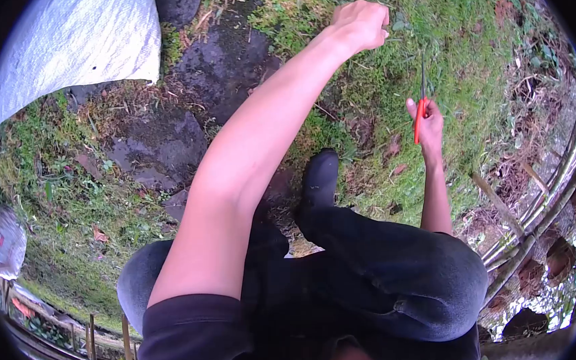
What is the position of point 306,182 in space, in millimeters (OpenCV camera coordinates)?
(43, 7, 493)

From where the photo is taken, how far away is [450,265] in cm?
14.6

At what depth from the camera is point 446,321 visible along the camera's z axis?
0.12 meters

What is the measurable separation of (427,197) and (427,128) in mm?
144

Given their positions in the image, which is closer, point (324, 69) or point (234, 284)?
point (234, 284)

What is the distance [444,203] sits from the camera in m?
0.33

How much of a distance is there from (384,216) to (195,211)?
0.87 m

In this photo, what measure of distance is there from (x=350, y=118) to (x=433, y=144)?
21.0cm

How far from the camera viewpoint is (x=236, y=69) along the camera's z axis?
29.9cm

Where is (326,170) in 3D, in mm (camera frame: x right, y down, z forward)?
(88, -22, 473)

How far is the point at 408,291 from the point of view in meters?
0.17

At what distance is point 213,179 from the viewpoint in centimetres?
17.8

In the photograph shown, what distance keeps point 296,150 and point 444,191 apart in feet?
1.10

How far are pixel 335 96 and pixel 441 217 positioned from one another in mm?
346

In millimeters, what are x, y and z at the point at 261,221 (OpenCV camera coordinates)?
(-67, 102, 504)

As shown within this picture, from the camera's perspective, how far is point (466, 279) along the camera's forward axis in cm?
12.7

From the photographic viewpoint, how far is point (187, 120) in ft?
1.07

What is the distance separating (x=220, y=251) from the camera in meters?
0.15

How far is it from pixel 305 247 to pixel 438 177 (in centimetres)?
54.6
